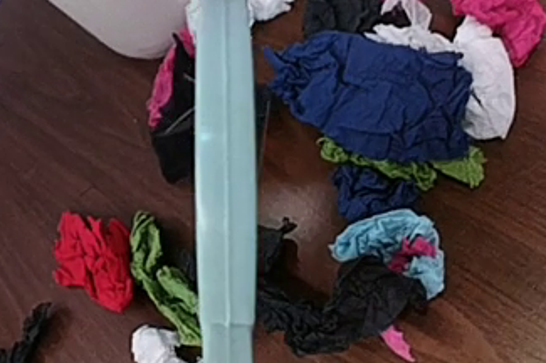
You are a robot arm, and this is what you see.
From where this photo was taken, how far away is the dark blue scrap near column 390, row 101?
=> 267 millimeters
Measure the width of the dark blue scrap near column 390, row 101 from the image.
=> 57 millimeters
